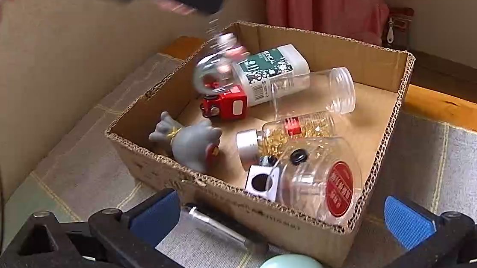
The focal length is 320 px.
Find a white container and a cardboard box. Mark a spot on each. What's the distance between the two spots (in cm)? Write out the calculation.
White container: at (257, 70), depth ≈ 37.1 cm
Cardboard box: at (380, 72), depth ≈ 38.7 cm
Gap in the image plane ≈ 15.4 cm
Depth gap = 38.7 - 37.1 = 1.6 cm
Total distance = √(gap in the image plane² + depth gap²) = √(15.4² + 1.6²) = 15.5 cm
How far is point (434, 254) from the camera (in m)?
0.066
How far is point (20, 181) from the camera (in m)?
0.348
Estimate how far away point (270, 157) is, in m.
0.278
